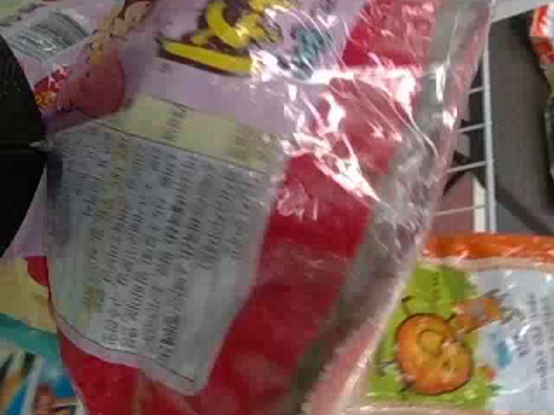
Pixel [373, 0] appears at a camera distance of 14 centimeters.
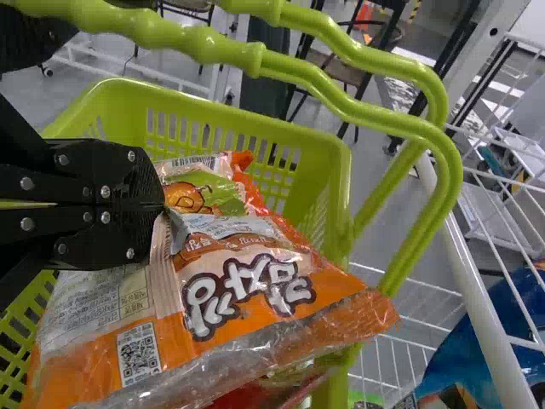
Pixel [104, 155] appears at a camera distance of 13 centimeters.
